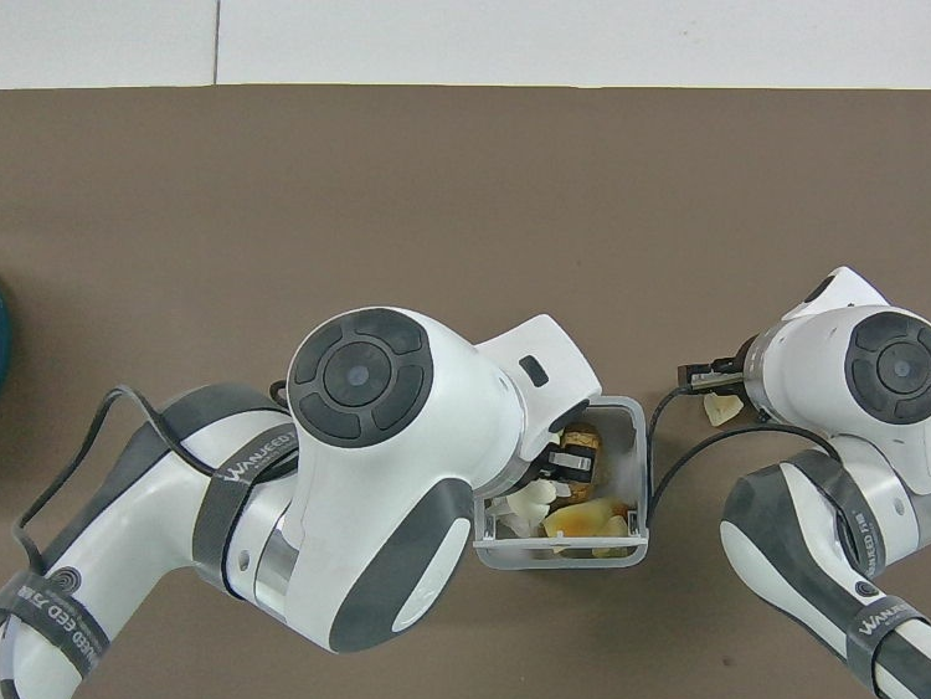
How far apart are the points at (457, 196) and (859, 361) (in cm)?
51.4
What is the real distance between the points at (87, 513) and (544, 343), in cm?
26.7
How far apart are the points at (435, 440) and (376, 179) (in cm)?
57.5
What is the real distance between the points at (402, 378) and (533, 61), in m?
0.648
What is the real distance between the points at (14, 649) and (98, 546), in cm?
5.8
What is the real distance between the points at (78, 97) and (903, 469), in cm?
91.1
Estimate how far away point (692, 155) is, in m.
0.887
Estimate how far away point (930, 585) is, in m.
0.842
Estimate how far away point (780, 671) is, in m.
0.836
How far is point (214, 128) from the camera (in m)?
0.890
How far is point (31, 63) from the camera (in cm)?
91.6
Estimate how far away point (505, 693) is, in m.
0.834
